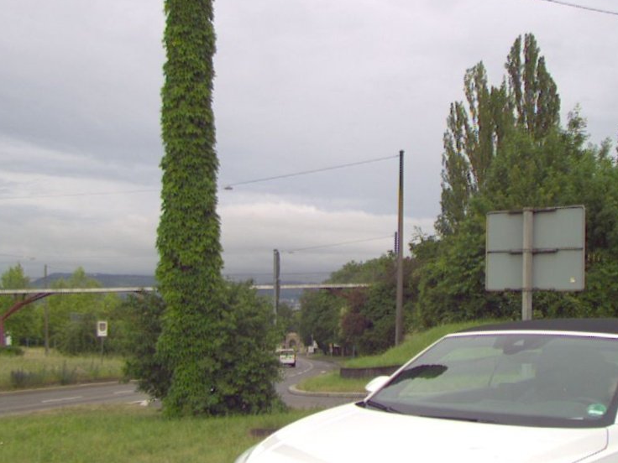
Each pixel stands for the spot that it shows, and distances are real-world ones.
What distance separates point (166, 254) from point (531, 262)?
6.94 metres

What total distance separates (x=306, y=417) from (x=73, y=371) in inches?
1461

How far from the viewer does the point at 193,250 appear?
1573 cm

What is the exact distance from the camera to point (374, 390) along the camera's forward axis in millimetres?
4548

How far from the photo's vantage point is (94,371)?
4101 centimetres

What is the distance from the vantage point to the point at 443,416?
12.5ft

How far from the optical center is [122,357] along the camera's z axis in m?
16.4

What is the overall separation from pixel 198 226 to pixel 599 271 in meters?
23.2

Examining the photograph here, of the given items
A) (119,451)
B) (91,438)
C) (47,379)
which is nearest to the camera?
(119,451)

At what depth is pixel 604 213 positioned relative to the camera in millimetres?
35598

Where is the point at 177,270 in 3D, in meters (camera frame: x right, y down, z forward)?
(-2.51, 0.73, 15.87)

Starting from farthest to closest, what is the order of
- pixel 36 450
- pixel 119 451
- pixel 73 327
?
pixel 73 327 → pixel 36 450 → pixel 119 451

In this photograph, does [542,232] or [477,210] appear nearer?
[542,232]

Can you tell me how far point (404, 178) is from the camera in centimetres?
4512

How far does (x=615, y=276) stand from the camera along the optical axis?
34844 millimetres

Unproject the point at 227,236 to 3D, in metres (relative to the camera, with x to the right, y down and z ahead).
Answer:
(-1.59, 0.10, 16.33)

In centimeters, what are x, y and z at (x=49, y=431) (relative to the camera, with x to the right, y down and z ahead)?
(-388, 288, 1217)

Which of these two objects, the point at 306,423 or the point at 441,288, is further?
the point at 441,288

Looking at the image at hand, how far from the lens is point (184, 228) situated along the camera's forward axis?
15.8 m

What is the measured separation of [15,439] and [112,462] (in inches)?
160

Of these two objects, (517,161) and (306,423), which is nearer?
(306,423)

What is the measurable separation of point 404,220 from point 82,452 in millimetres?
36648

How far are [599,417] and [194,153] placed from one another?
13069 mm
